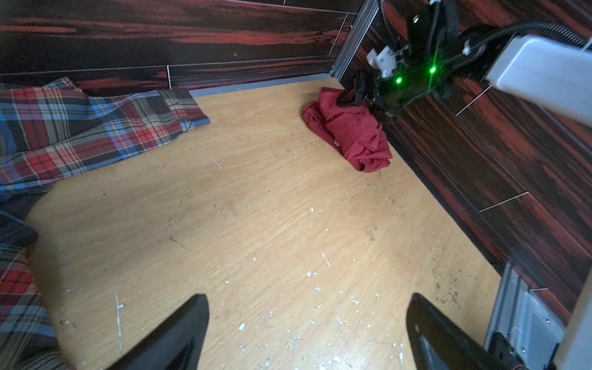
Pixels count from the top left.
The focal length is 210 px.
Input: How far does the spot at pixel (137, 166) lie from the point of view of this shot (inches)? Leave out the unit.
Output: 12.8
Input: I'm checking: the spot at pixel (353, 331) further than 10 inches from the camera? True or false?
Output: True.
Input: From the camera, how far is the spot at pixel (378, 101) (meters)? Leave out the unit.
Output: 0.419
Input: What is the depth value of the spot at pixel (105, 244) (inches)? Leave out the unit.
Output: 10.4
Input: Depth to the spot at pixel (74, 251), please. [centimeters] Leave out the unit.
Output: 25.0
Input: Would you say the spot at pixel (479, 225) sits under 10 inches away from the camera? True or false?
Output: False.
